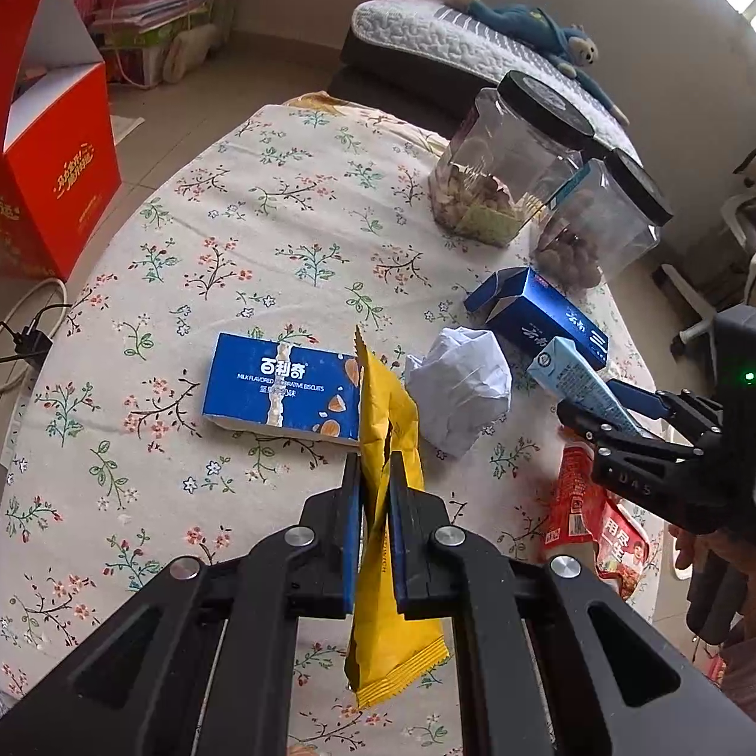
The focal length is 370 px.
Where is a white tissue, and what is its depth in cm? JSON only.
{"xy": [460, 387], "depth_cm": 21.1}
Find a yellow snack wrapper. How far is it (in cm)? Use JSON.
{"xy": [389, 650], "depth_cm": 9.3}
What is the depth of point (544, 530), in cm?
26.2
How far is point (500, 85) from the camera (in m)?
0.23
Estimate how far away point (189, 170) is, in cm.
28.5
